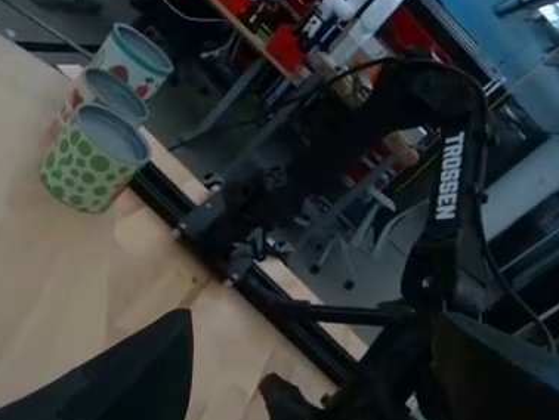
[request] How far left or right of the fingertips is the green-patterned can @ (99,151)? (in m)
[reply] Just about 0.139 metres to the left.
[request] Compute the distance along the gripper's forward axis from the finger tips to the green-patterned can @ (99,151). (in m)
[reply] Around 0.251 metres to go.
